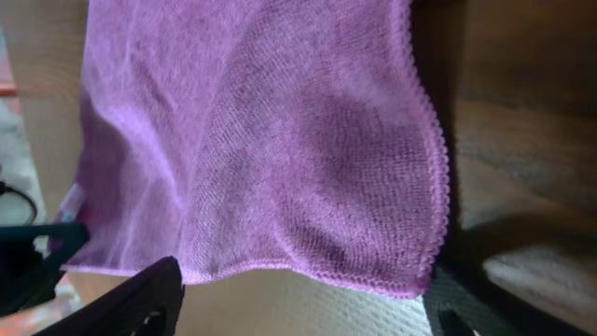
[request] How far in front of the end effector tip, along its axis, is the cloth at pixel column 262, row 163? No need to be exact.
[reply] around 5 centimetres
